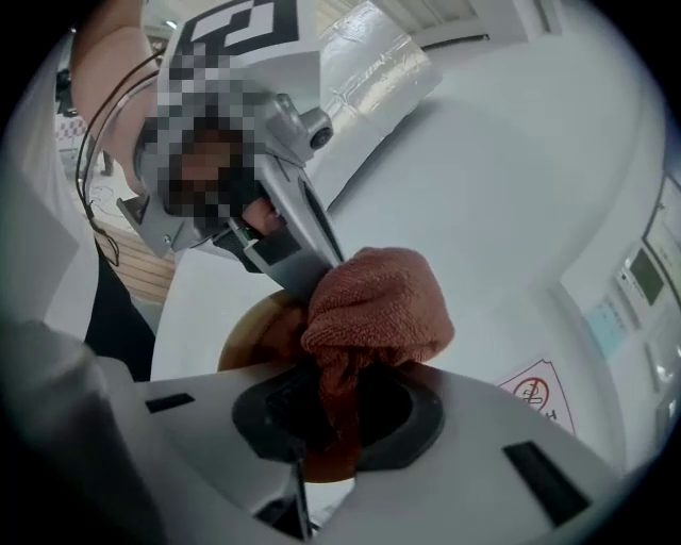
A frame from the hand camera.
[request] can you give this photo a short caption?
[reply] gripper holding a cloth over a white table
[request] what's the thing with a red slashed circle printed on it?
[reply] it's a no smoking sign.
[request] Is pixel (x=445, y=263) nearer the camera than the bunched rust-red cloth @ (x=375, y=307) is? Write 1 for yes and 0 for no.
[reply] 0
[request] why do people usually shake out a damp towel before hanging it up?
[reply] to help it dry with fewer wrinkles
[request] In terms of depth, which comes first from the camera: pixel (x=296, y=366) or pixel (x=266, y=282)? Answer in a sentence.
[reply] Of pixel (x=296, y=366) and pixel (x=266, y=282), nearest the camera position is pixel (x=296, y=366).
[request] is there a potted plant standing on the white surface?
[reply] no, there's no potted plant on it.
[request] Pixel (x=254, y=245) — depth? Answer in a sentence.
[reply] In this image, the depth of pixel (x=254, y=245) is roughly 6.6 cm.
